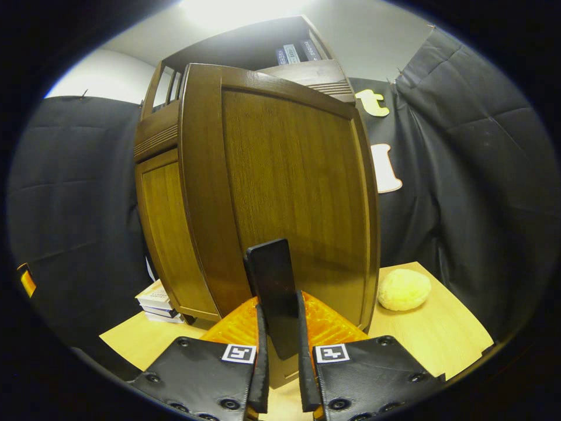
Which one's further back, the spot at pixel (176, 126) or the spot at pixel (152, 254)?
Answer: The farther one is the spot at pixel (152, 254).
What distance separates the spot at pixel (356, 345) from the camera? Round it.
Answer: Its depth is about 6 cm.
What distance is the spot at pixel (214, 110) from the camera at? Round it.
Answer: The depth is 12 cm.
